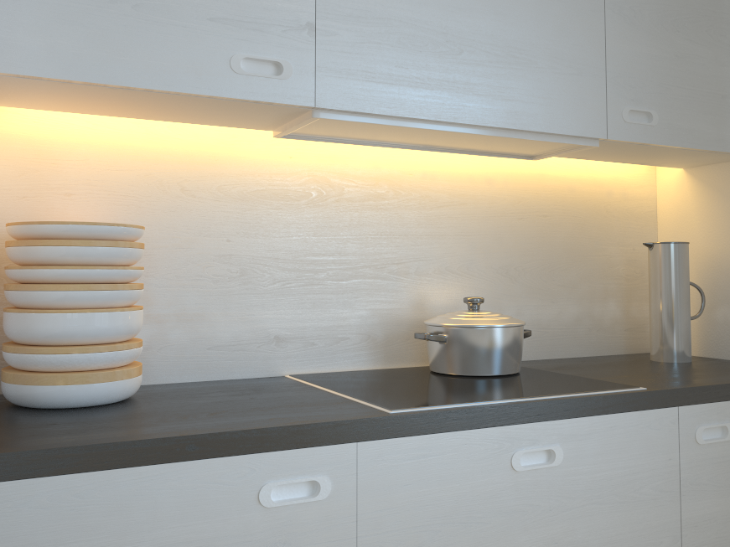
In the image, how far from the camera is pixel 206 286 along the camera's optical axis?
1.81 metres

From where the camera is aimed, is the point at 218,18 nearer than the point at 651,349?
Yes

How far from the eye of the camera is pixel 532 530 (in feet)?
4.93

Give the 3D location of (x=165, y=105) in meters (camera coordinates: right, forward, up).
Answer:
(-0.41, 1.50, 0.34)

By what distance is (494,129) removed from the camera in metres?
1.74

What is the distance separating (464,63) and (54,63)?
874 mm

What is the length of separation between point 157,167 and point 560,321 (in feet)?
4.21

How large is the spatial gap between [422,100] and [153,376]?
89 cm

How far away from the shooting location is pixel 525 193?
2.24 metres

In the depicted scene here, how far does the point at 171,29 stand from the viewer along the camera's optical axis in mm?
1383

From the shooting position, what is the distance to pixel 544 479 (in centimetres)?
151

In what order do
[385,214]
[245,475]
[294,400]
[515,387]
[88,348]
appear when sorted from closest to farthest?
[245,475] < [88,348] < [294,400] < [515,387] < [385,214]

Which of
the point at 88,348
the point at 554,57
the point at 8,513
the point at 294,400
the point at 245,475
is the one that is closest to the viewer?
the point at 8,513

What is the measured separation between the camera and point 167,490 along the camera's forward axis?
1.19 m

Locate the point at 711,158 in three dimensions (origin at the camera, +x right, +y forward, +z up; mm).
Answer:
(1026, 2176, 340)

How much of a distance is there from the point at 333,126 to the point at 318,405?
62cm

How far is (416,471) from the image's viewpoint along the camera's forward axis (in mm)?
1385

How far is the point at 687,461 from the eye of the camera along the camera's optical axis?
5.57 ft

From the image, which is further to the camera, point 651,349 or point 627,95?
point 651,349

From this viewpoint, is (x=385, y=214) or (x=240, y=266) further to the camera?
(x=385, y=214)

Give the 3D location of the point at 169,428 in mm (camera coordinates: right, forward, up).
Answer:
(-324, 1251, -257)

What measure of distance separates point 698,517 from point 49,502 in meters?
1.37

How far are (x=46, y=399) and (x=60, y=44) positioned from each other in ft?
2.13
